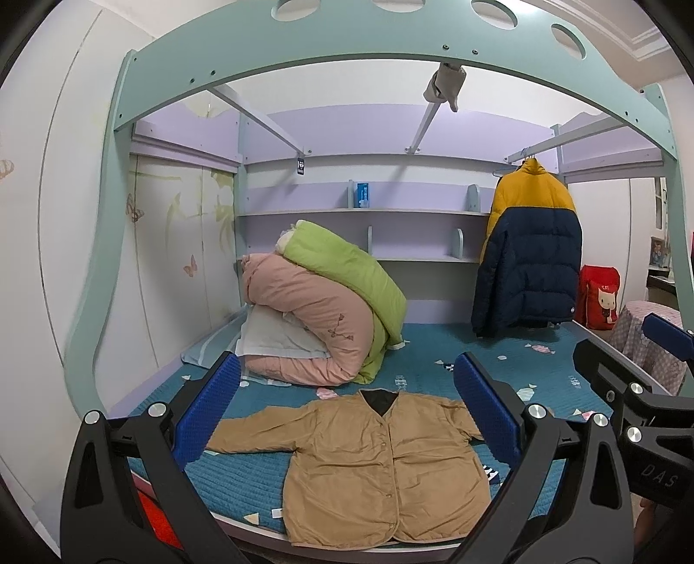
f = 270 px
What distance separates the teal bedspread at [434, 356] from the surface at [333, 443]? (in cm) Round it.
65
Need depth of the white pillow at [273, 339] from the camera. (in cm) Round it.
94
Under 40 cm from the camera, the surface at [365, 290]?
No
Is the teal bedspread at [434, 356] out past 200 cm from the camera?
No
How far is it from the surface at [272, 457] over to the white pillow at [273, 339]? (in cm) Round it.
45
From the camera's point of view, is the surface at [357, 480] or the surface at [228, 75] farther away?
surface at [357, 480]
